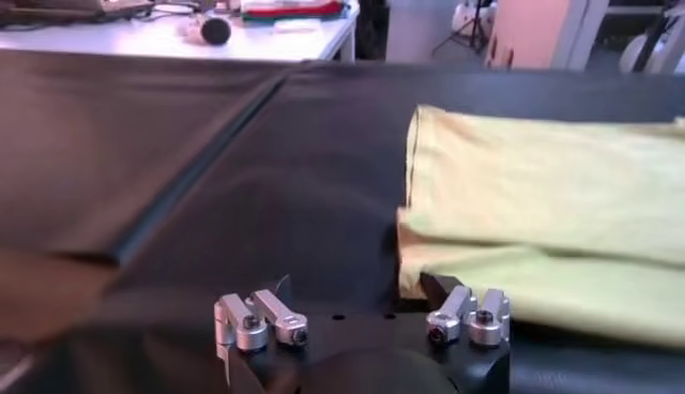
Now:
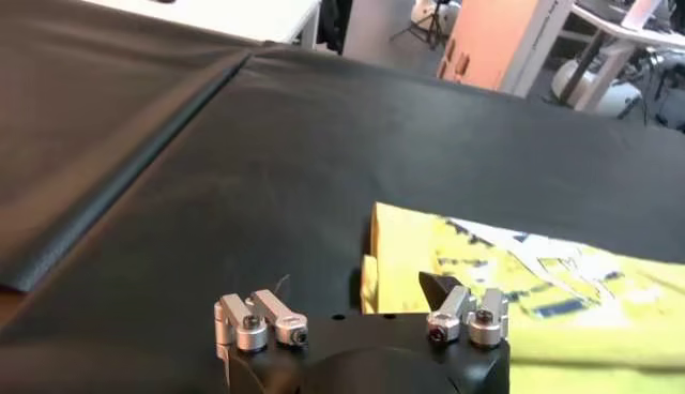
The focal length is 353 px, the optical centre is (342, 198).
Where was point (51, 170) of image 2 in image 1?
[136, 179]
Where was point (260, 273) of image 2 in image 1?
[304, 243]
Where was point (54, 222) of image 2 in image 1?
[139, 215]
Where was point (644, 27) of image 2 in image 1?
out of view
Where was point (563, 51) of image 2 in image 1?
[623, 29]
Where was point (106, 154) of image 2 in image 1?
[176, 163]
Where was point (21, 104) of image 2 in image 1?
[114, 135]
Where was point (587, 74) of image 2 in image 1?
[658, 45]
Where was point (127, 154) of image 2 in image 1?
[192, 161]
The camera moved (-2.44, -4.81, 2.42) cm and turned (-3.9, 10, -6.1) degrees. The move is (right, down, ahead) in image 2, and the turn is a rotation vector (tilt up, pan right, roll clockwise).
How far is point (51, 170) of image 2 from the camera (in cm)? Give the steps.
In image 1: (136, 179)
Lens distortion: small
With the camera's turn undone = (136, 179) rotated by (3.9, -10, 6.1) degrees = (46, 122)
Parallax in y = 122 − 170 = -48 px
Pixels from centre = 122 − 198 = -76 px
Depth = (focal length × move down − pixels from centre × move ahead) / parallax = (353 × (-4.81) − (-76) × 2.42) / (-48) = (-1697.93 − (-183.92)) / (-48) = -1514.01 / (-48) = 31.5 cm
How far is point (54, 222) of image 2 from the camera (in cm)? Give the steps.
In image 1: (139, 215)
Lens distortion: small
With the camera's turn undone = (139, 215) rotated by (3.9, -10, 6.1) degrees = (47, 163)
Parallax in y = 163 − 222 = -59 px
Pixels from centre = 163 − 198 = -35 px
Depth = (focal length × move down − pixels from centre × move ahead) / parallax = (353 × (-4.81) − (-35) × 2.42) / (-59) = (-1697.93 − (-84.7)) / (-59) = -1613.23 / (-59) = 27.3 cm
